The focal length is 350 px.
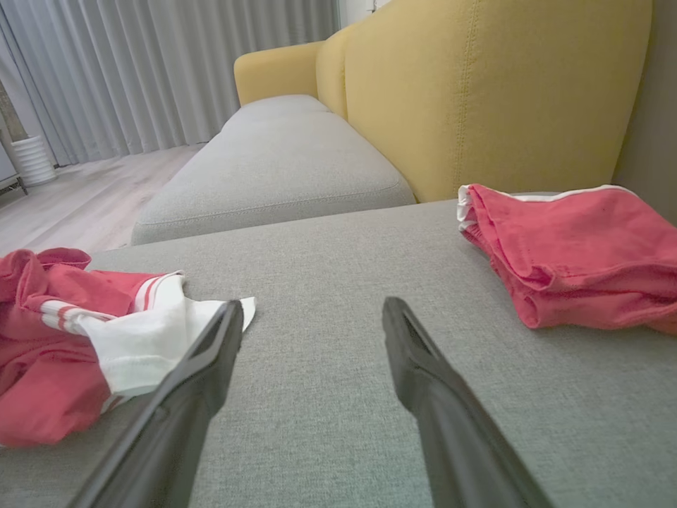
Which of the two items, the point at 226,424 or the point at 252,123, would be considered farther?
the point at 252,123

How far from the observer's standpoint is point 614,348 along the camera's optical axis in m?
0.21

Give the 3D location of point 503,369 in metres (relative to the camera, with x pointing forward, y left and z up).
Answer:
(0.202, -0.095, -0.066)

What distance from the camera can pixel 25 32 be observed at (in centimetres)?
287.2

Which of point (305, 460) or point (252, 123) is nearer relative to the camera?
point (305, 460)

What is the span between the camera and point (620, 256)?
24.0 cm

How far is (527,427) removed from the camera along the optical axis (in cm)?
17.1

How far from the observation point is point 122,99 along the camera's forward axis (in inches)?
128.28

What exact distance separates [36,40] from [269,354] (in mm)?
4280

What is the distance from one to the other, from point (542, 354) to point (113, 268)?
0.40m

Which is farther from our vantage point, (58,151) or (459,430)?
(58,151)

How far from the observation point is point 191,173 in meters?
0.79

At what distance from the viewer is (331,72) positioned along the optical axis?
5.830 feet

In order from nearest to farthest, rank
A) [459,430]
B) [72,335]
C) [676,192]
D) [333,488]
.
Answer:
[459,430] < [333,488] < [72,335] < [676,192]

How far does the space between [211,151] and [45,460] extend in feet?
3.17

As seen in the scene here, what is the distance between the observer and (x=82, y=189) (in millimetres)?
2396

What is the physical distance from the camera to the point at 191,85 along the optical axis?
3322mm

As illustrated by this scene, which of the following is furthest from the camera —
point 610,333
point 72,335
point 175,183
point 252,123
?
point 252,123

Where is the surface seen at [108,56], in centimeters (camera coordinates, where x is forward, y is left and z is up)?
(309.1, 210.4, 181.6)

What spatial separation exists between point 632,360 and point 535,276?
0.233 ft

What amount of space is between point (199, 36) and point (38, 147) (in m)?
1.70

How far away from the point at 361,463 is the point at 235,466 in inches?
2.43

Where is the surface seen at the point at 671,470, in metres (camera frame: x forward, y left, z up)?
(0.150, -0.147, -0.095)
